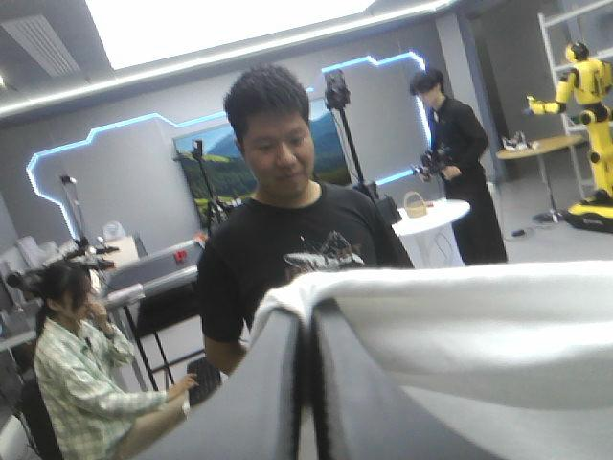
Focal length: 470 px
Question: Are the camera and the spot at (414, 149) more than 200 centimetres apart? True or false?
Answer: true

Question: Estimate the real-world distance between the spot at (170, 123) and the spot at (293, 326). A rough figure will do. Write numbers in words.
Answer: four hundred fifty-nine centimetres

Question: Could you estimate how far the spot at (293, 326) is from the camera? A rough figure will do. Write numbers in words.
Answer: ten centimetres

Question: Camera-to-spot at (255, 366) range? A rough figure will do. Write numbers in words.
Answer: eight centimetres

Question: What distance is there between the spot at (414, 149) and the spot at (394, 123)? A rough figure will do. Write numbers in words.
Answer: thirty-seven centimetres

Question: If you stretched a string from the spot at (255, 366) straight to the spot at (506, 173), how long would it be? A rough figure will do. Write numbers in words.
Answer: six hundred one centimetres

